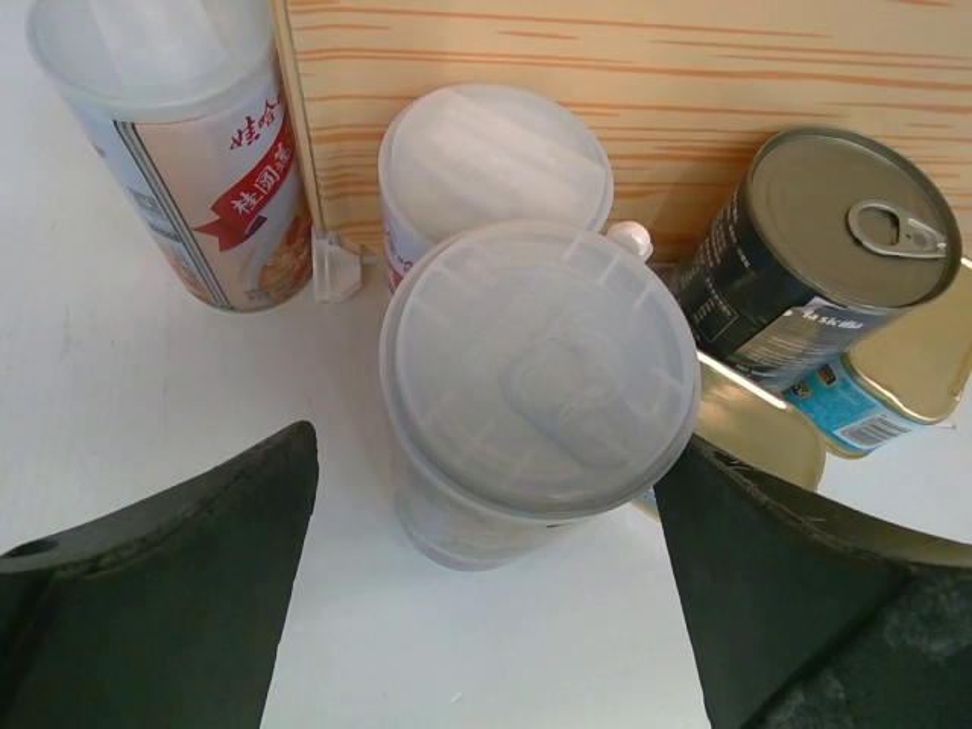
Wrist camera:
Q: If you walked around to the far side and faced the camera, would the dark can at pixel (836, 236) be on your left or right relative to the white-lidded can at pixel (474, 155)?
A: left
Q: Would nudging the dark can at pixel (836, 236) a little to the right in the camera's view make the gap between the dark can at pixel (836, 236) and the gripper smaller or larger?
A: larger
